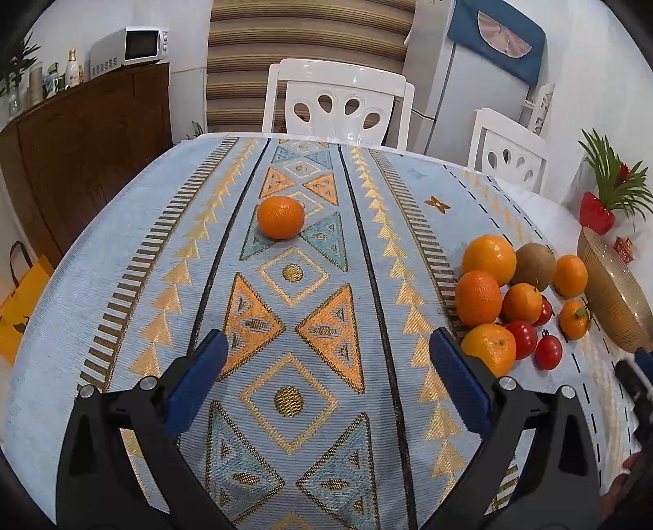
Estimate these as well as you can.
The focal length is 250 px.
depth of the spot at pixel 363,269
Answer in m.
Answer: 0.213 m
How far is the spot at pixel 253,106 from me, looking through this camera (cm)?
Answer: 142.3 cm
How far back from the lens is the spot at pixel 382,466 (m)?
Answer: 0.103 m
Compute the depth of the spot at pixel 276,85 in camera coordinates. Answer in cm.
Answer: 49.3 cm
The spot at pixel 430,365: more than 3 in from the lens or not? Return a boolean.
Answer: True
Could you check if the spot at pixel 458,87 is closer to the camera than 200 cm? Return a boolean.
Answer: True
